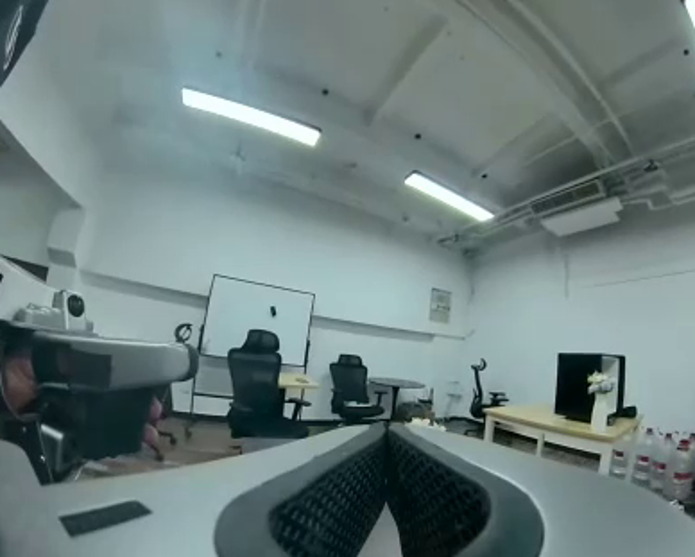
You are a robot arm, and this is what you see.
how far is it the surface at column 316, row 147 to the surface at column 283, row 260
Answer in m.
around 1.476 m

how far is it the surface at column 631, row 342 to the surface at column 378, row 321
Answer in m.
around 3.307 m

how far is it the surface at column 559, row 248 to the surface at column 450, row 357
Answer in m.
around 2.496 m

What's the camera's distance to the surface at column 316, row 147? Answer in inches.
around 123.5 in

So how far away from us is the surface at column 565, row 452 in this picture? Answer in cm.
around 228.3 cm

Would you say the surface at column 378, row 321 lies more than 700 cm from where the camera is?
no

